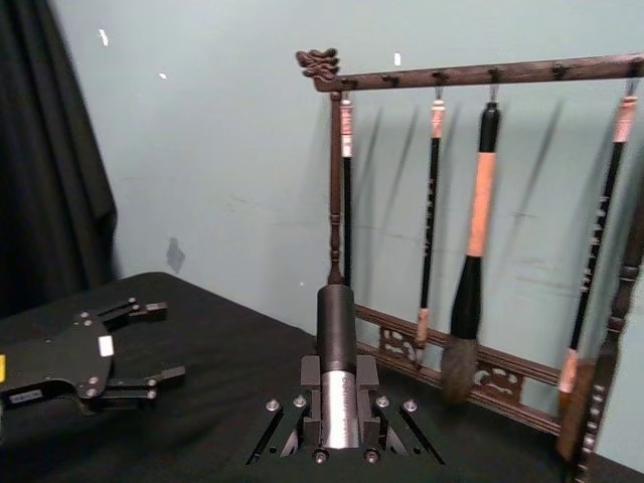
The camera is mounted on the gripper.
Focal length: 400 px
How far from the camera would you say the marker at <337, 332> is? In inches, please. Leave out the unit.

7

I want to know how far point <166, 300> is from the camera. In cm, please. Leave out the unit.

70

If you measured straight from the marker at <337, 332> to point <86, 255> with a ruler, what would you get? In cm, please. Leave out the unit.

92

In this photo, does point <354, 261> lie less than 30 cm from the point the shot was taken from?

no

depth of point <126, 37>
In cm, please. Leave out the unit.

68

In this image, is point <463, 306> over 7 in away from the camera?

yes

